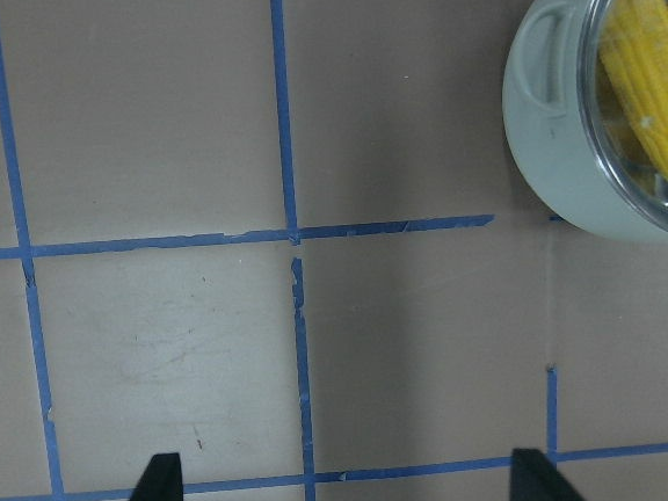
Would you need to slide right to line up with the lid? Answer in JSON.
Answer: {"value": true}
In this wrist-cam shot, is the corn at <633, 48> on the left or the right side of the fingers? Answer in JSON.
Answer: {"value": "right"}
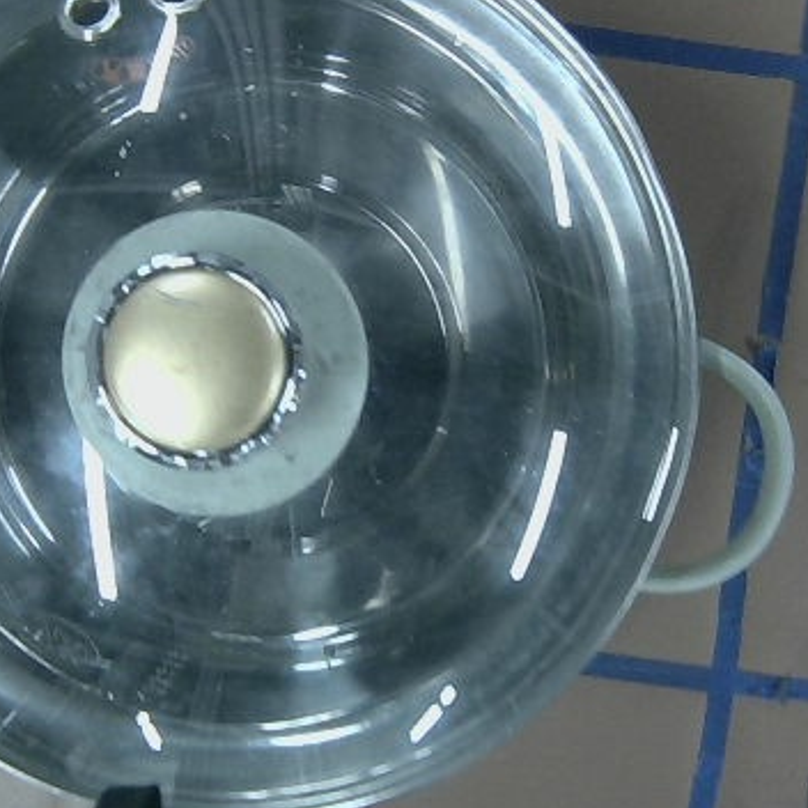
Would you need to slide right to line up with the lid? Answer in JSON.
Answer: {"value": false}
